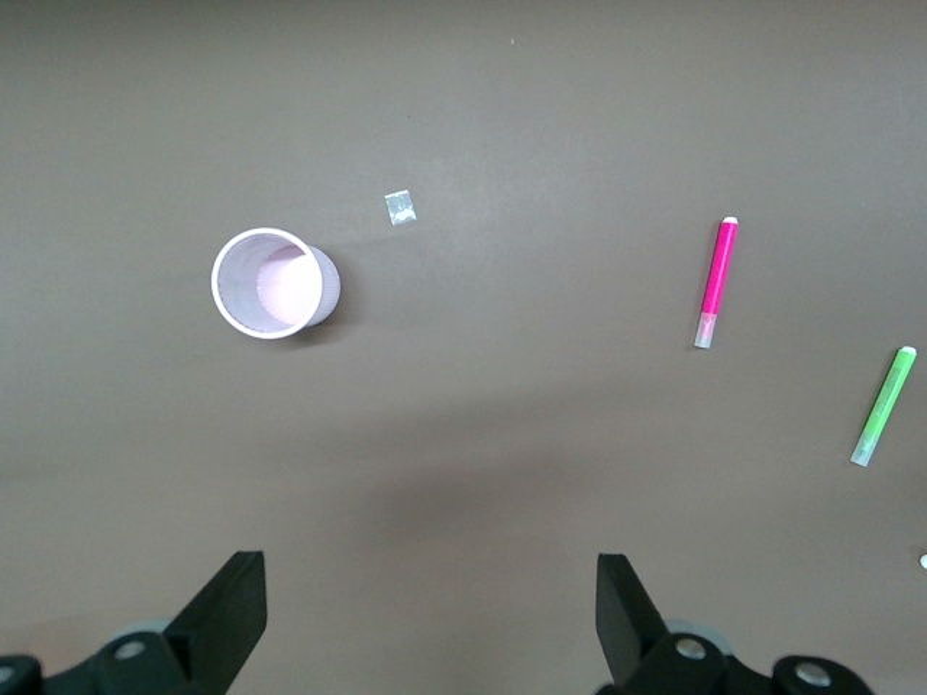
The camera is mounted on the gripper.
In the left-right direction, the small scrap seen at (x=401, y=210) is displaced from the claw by 0.054 meters to the left.
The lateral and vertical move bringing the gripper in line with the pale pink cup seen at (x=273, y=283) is 0.173 meters to the left and 0.096 meters up.
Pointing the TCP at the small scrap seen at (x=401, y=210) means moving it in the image up.
